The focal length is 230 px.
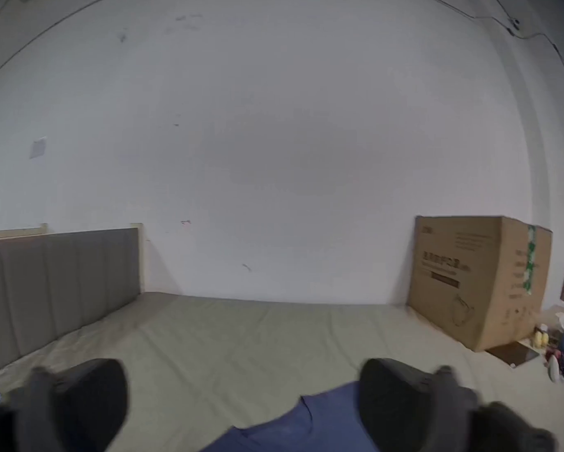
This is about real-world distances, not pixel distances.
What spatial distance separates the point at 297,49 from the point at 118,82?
114.8 centimetres

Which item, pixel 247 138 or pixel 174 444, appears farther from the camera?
pixel 247 138

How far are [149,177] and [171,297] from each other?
2.160ft

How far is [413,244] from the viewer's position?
1204 millimetres

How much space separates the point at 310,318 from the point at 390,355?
0.39 m

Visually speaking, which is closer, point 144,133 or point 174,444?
point 174,444

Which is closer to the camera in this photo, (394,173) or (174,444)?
(174,444)

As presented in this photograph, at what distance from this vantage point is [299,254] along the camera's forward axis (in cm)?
116.5

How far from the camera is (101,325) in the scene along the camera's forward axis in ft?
2.04

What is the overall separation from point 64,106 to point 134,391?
1.94 m

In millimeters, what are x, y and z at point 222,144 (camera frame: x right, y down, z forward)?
(-296, -427, 1136)

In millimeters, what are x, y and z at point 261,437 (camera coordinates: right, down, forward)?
(-20, 383, 307)

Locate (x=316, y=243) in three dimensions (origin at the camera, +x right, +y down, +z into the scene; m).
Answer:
(0.177, 0.084, 1.169)

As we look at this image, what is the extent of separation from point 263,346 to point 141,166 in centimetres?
111.1

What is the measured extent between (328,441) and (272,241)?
0.92 meters

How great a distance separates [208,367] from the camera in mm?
519

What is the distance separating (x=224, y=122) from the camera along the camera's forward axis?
1134 millimetres

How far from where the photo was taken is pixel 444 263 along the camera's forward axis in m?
0.92

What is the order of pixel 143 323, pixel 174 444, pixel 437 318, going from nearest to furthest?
pixel 174 444 < pixel 143 323 < pixel 437 318

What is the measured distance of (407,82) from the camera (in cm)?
117.9

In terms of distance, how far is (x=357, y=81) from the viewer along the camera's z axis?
116.5 cm

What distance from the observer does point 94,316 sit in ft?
2.14

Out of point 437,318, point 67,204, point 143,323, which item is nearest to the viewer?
point 143,323
